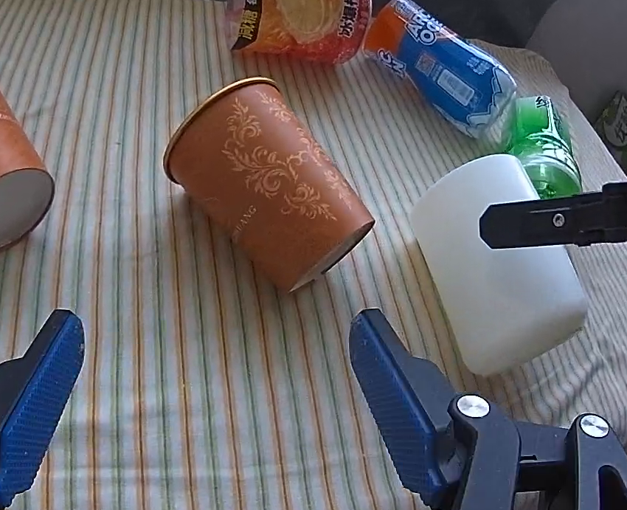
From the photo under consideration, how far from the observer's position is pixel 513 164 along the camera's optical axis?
8.42 inches

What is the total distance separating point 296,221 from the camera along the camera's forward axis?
0.592ft

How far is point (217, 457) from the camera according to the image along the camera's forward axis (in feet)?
0.54

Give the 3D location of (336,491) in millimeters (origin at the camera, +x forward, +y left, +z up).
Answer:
(173, -14, -99)

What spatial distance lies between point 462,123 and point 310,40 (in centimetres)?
13.4

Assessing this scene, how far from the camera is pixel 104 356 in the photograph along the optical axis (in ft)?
0.56

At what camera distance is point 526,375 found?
238 millimetres

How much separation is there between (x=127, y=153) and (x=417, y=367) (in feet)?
0.66

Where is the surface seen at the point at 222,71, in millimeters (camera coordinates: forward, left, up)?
(295, 61, 128)

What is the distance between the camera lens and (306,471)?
17.4 cm

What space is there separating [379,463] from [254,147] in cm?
14.7

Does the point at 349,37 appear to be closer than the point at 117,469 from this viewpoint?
No

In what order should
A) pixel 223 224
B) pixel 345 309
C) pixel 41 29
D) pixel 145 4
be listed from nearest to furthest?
pixel 223 224, pixel 345 309, pixel 41 29, pixel 145 4

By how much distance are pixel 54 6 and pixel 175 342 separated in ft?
0.94

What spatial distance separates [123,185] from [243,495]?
0.16 meters

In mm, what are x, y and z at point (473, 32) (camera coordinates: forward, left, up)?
(510, -219, 271)

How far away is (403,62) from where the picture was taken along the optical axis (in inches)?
13.09

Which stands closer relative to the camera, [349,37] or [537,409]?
[537,409]

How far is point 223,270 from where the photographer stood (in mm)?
212

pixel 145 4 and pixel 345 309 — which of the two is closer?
pixel 345 309

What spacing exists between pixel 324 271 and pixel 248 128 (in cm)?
8.0

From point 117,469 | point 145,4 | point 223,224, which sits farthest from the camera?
point 145,4

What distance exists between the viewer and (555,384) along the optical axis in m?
0.24
